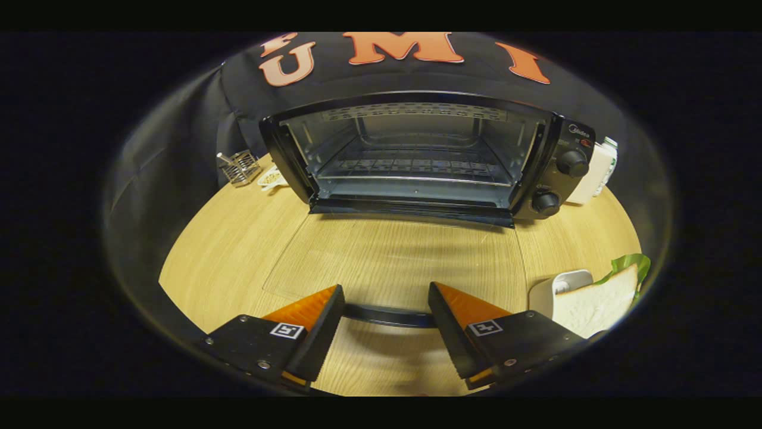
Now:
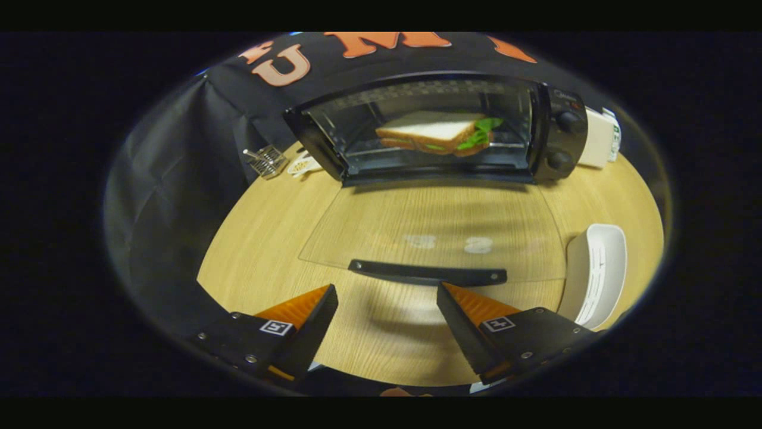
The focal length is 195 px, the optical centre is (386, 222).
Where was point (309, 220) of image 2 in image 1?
[272, 240]
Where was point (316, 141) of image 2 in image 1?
[289, 157]
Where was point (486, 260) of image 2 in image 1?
hidden
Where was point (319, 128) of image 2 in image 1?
[295, 143]
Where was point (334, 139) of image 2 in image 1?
[308, 157]
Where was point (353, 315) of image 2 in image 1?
hidden
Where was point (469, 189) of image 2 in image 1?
[442, 226]
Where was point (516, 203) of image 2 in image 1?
[489, 244]
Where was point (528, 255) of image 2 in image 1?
[493, 298]
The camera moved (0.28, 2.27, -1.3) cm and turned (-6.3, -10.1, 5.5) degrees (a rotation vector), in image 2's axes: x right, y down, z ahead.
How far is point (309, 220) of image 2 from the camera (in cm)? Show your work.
In image 1: (272, 240)
Lens distortion: too large to triangulate
Depth by eye ≈ 33.8 cm
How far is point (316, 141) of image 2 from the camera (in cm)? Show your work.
In image 1: (289, 157)
Lens distortion: too large to triangulate
Depth by eye ≈ 24.0 cm
